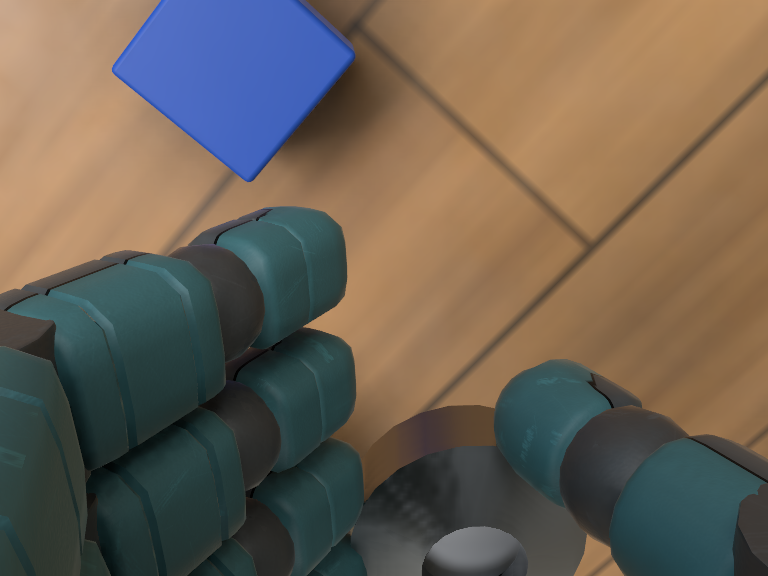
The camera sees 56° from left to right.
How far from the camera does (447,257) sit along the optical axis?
293 millimetres

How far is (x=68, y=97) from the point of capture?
0.261 meters

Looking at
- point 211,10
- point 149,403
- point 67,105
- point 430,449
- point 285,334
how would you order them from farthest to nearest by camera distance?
1. point 67,105
2. point 211,10
3. point 430,449
4. point 285,334
5. point 149,403

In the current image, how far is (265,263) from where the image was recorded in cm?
13.0

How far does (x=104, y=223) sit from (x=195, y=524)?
18.8 centimetres

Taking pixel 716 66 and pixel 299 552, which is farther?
pixel 716 66

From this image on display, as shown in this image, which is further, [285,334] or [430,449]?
[430,449]

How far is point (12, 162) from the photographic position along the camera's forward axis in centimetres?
26.9

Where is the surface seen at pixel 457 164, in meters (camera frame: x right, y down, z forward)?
(0.028, -0.048, 0.279)

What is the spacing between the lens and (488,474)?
0.169 metres

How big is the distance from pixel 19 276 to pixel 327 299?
192 millimetres

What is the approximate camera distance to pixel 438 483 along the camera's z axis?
0.169 m

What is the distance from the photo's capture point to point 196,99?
214 mm

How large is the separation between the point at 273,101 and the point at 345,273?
8.7 centimetres

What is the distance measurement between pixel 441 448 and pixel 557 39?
167 millimetres

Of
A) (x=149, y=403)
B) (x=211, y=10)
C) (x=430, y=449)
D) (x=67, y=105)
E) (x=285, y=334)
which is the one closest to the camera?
(x=149, y=403)

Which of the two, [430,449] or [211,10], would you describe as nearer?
[430,449]

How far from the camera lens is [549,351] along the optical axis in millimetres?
311

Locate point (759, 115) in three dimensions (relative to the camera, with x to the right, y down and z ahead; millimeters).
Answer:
(145, -67, 278)

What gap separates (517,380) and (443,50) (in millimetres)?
147

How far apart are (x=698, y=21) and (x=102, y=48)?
0.709ft

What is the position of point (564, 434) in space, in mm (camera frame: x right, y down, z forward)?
(37, 30, 147)

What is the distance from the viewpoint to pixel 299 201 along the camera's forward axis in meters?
0.281
